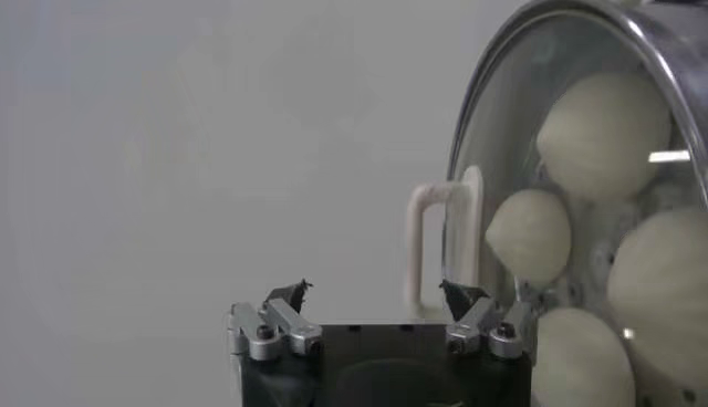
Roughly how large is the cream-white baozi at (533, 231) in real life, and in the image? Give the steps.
Actual span: about 6.8 cm
Edge pixels: (513, 273), (552, 195)
Span in pixels = sqrt((552 - 513)^2 + (273 - 195)^2) = 87 px
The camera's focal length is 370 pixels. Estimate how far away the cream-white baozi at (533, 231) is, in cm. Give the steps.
Depth = focal length * actual span / span in pixels = 370 * 6.8 / 87 = 28.9 cm
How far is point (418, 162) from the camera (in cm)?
54.1
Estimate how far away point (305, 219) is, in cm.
54.2
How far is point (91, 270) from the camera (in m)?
0.539
